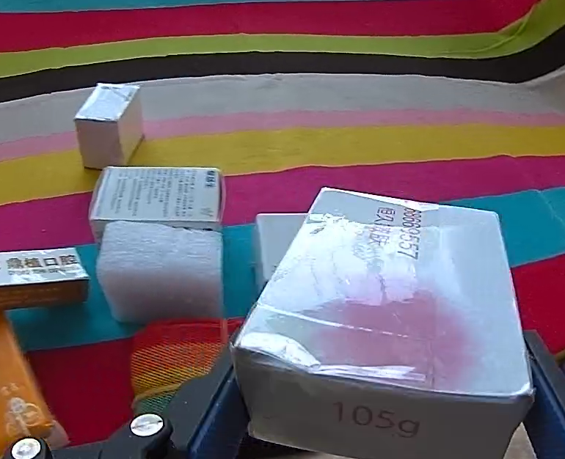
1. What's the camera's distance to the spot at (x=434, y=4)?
48.4 centimeters
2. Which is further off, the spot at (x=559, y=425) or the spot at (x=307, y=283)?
the spot at (x=307, y=283)
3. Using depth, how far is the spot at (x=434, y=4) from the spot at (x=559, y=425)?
53.8 centimeters
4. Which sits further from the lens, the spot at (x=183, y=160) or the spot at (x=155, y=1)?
the spot at (x=155, y=1)
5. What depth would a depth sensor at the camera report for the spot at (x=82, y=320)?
21.6 centimeters
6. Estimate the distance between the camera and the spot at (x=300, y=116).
34.9 centimeters
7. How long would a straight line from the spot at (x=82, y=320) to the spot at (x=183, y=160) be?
13.6 centimeters
